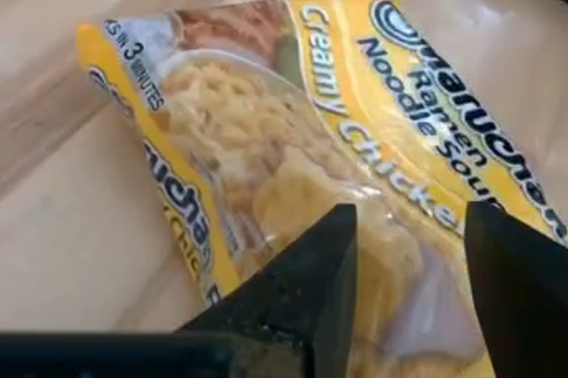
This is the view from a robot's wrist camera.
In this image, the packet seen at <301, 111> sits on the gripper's left.
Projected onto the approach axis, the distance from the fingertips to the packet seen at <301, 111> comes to 3.8 cm.
